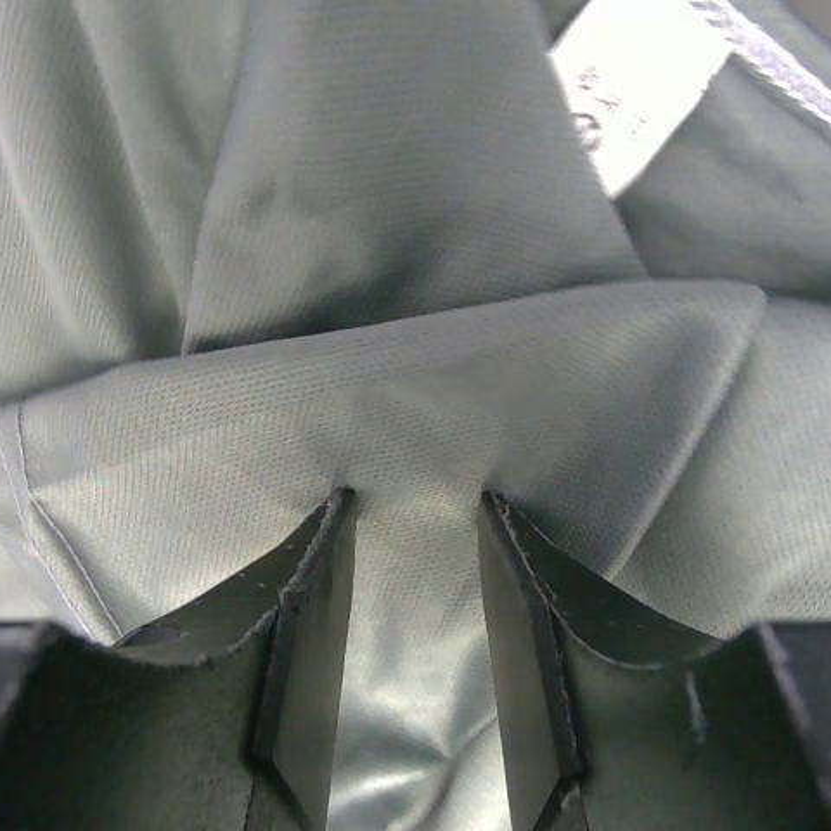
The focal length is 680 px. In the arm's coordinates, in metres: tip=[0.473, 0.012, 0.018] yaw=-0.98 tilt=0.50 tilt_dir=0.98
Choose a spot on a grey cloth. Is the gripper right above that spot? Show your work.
Grey cloth: at (264, 255)
Spot straight below the gripper: (414, 511)
Error right in the image ≈ -0.028 m
Error up in the image ≈ 0.055 m
Image right, in the arm's axes = (cos(yaw), sin(yaw)) = (cos(-0.98), sin(-0.98)) = (0.557, -0.830)
Image up, in the arm's axes = (-sin(yaw), cos(yaw)) = (0.830, 0.557)
Move = error right · image right + error up · image up = -0.028 · (0.557, -0.830) + 0.055 · (0.830, 0.557) = (0.030, 0.054) m
Target = tip + move = (0.473, 0.012) + (0.030, 0.054) = (0.503, 0.066) m
Length of the move = √(0.030² + 0.054²) = 0.062 m
Lined up (within 0.02 m)? 0.062 ≥ 0.02, so no
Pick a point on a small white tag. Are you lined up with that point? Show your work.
Small white tag: at (636, 61)
Spot straight below the gripper: (414, 511)
Error right in the image ≈ 0.038 m
Error up in the image ≈ 0.087 m
Image right, in the arm's axes = (cos(yaw), sin(yaw)) = (cos(-0.98), sin(-0.98)) = (0.557, -0.830)
Image up, in the arm's axes = (-sin(yaw), cos(yaw)) = (0.830, 0.557)
Move = error right · image right + error up · image up = 0.038 · (0.557, -0.830) + 0.087 · (0.830, 0.557) = (0.093, 0.017) m
Target = tip + move = (0.473, 0.012) + (0.093, 0.017) = (0.566, 0.029) m
Length of the move = √(0.093² + 0.017²) = 0.095 m
Lined up (within 0.02 m)? 0.095 ≥ 0.02, so no
